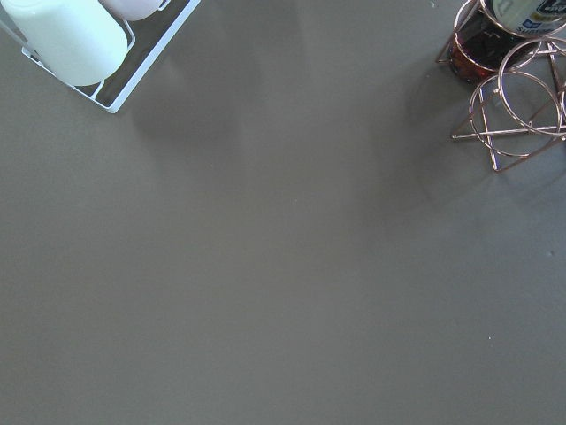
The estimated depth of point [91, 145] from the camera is 455 mm.
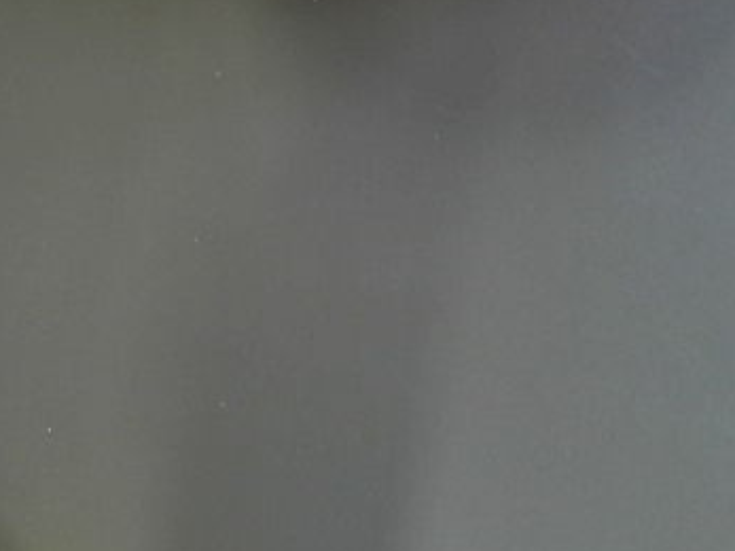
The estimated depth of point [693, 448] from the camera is 368 mm.
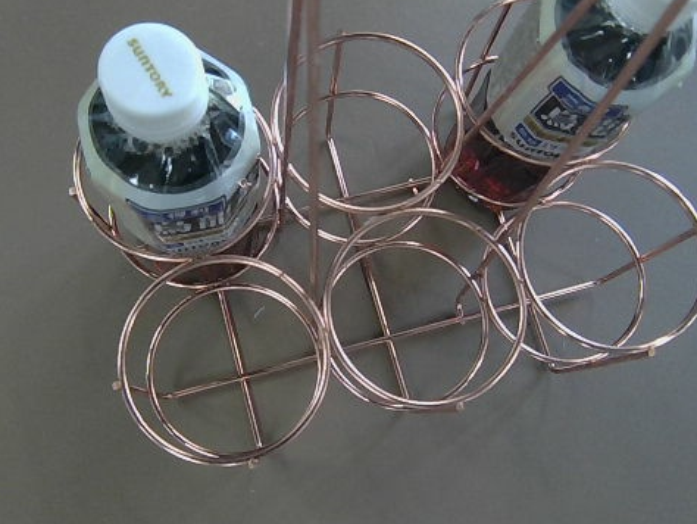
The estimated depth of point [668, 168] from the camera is 443 mm.
